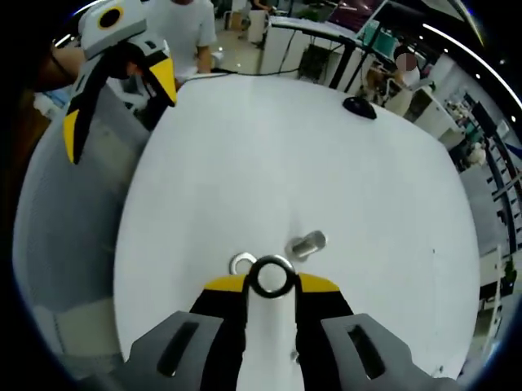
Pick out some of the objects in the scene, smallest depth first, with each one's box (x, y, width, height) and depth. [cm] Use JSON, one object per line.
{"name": "silver metal bolt", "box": [286, 231, 41, 30], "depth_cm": 17.0}
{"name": "black computer mouse", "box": [343, 96, 34, 24], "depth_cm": 35.9}

